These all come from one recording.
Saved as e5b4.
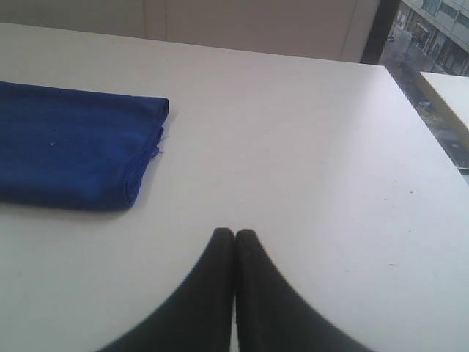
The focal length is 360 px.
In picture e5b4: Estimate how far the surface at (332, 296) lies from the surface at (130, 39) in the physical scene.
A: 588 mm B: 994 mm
A

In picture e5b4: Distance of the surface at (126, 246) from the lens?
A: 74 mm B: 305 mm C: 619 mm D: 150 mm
B

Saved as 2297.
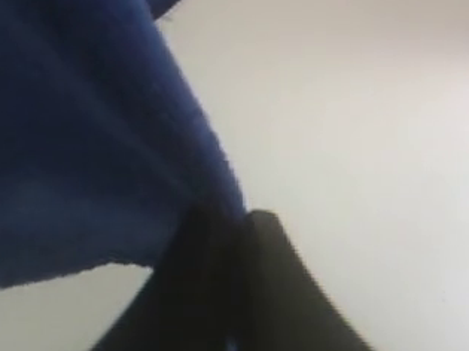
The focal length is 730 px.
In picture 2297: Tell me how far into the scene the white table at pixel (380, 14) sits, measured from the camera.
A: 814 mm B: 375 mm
B

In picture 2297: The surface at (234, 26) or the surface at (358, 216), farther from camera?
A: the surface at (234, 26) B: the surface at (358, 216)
B

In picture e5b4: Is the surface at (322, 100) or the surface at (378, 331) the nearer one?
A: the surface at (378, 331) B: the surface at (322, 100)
A

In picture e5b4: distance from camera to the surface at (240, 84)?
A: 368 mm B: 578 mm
B

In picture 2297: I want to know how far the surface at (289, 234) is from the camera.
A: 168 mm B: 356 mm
B

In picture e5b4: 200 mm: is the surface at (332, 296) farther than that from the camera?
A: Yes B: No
A

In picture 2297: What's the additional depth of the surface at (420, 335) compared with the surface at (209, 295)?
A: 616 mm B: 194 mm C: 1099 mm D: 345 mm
D

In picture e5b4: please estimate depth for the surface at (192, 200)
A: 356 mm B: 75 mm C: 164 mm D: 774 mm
A

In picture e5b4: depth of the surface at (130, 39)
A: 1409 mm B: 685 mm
B

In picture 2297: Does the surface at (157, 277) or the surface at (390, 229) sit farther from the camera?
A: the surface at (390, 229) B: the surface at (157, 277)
A

